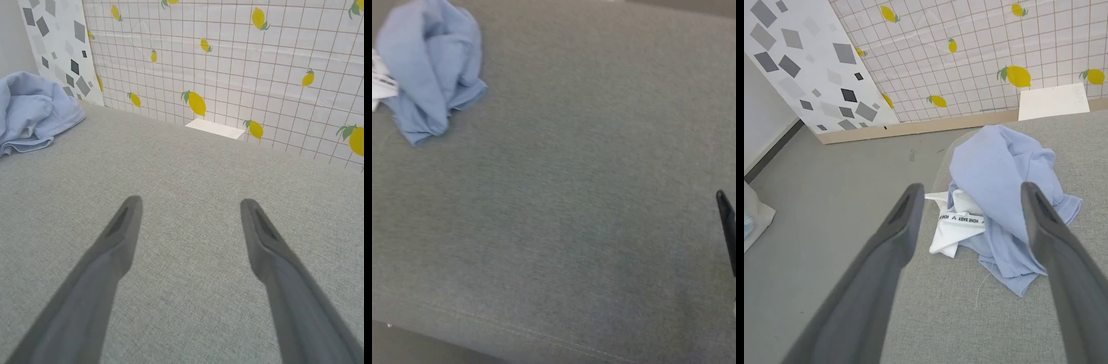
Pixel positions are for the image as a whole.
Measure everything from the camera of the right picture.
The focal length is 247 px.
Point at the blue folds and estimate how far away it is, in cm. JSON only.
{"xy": [993, 167], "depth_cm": 26.6}
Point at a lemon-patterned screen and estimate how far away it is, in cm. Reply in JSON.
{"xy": [1044, 45], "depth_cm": 79.3}
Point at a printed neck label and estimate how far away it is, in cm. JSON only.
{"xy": [955, 222], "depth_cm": 30.5}
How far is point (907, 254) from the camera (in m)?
0.084
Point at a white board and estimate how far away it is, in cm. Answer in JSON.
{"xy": [1054, 101], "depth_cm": 83.1}
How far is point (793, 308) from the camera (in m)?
0.756
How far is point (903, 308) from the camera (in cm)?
30.7
